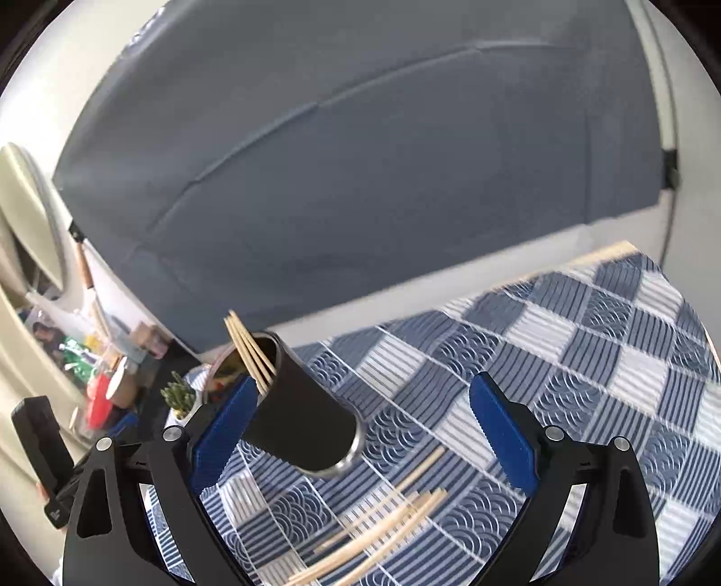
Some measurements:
- which is nearer, the spot at pixel 152,279 or the spot at pixel 578,422
Answer in a sentence.
- Measured from the camera, the closer of the spot at pixel 152,279 and the spot at pixel 578,422 is the spot at pixel 578,422.
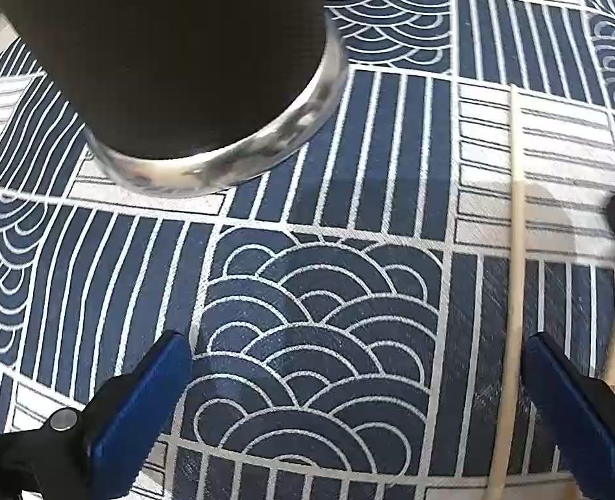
- which is nearer, the spot at pixel 169,410 or the spot at pixel 63,320
Answer in a sentence.
- Measured from the camera, the closer of the spot at pixel 169,410 and the spot at pixel 63,320 is the spot at pixel 169,410.
